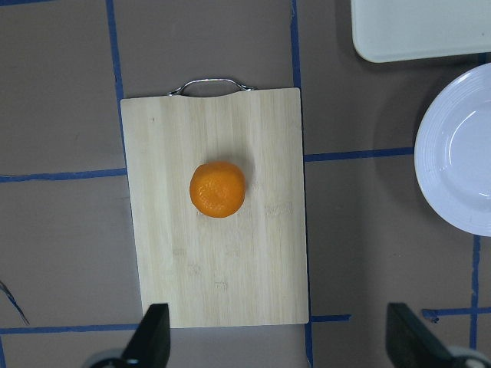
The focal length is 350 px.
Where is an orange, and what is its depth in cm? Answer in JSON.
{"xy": [218, 188], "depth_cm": 42.3}
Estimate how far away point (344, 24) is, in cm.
45.7
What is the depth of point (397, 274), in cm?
50.5
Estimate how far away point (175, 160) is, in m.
0.48
